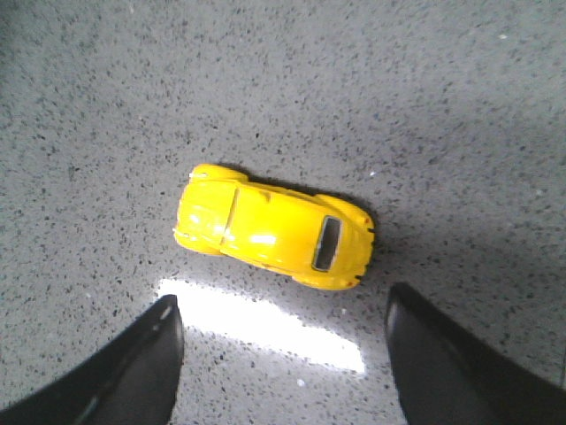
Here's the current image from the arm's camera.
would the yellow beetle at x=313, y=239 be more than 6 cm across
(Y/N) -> N
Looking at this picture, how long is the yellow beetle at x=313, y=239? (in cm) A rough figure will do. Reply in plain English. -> From one end to the other, the yellow beetle at x=313, y=239 is roughly 10 cm.
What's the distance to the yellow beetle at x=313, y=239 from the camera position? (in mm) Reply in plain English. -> The yellow beetle at x=313, y=239 sits 205 mm from the camera.
